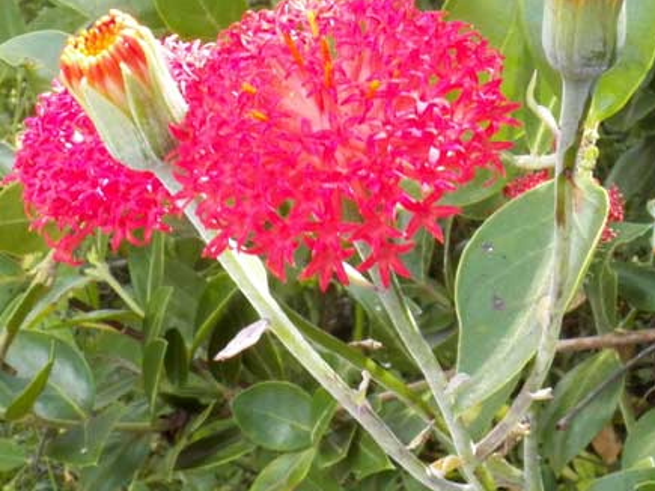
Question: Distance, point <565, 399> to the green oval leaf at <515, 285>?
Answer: 13.5 centimetres

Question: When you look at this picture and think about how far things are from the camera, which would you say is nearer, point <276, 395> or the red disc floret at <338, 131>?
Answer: the red disc floret at <338, 131>

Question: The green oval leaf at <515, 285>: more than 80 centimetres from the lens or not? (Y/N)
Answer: N

